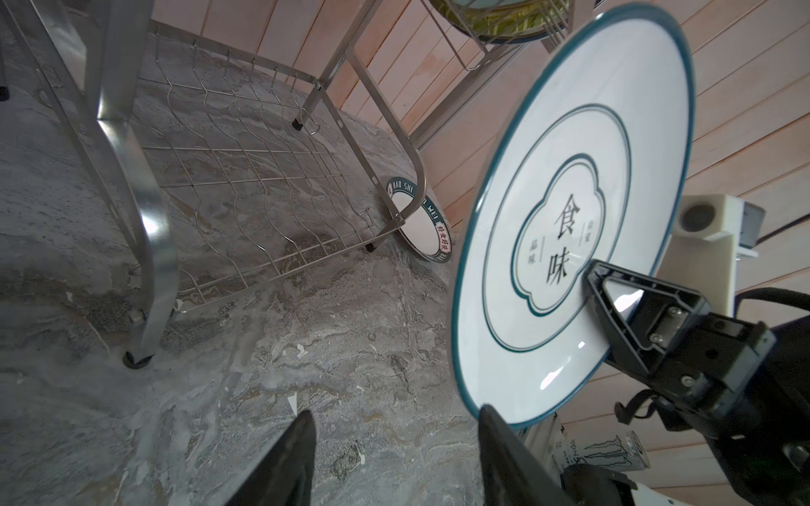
- How far sideways must you move the gripper to be aligned with the lettered plate at column 583, row 180?
- Laterally, the lettered plate at column 583, row 180 lies away from the gripper tips by 10.4 cm to the right.
- Would the gripper still be short of the lettered plate at column 583, row 180 after advancing 7 cm in the direction it points? Answer yes or no.
- Yes.
- To get my fingers lined up with the dish rack at column 220, row 183, which way and how far do I move sideways?
- To line the gripper up with the dish rack at column 220, row 183, it needs to move 20.0 cm to the left.
